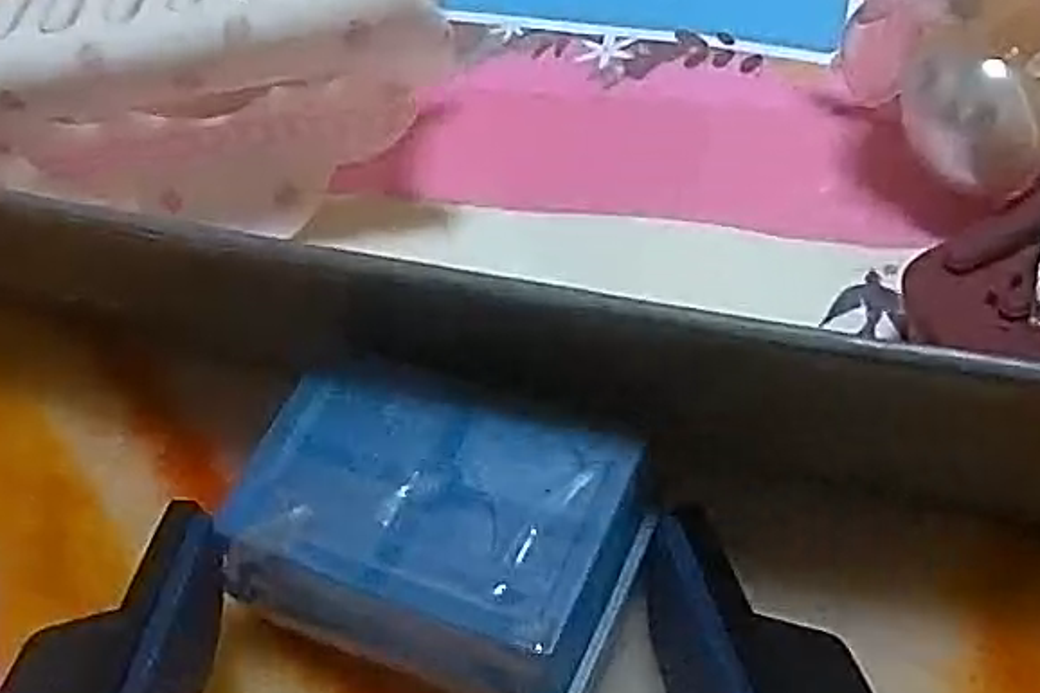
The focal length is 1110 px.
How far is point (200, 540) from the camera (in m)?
0.11
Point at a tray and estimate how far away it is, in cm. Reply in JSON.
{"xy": [709, 382], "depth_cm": 10.8}
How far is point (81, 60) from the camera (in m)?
0.14
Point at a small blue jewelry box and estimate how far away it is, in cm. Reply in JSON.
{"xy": [420, 528], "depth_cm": 11.0}
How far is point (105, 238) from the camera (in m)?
0.13
